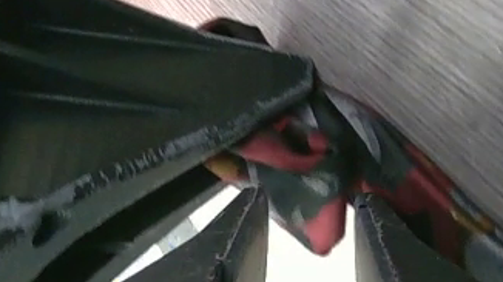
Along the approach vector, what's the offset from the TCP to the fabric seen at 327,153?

10mm.

